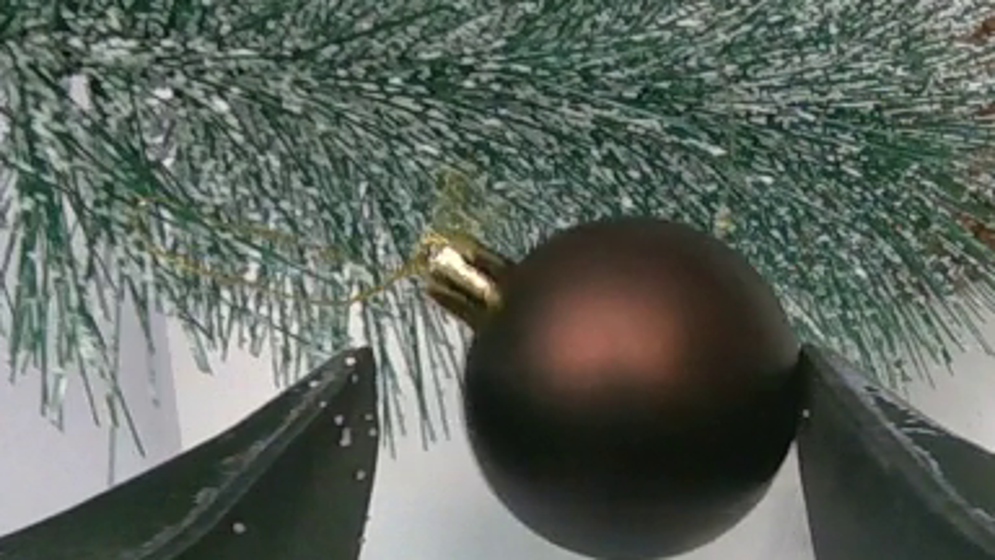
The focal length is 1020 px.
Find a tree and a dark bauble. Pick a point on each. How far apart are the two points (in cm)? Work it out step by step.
Tree: at (185, 60), depth ≈ 14.2 cm
Dark bauble: at (633, 385), depth ≈ 13.2 cm
Gap across the image ≈ 7.7 cm
Depth gap = 14.2 - 13.2 = 1.0 cm
Total distance = √(gap across the image² + depth gap²) = √(7.7² + 1.0²) = 7.8 cm
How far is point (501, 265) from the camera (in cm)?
14.7
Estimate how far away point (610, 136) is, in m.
0.178
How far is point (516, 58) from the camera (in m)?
0.165
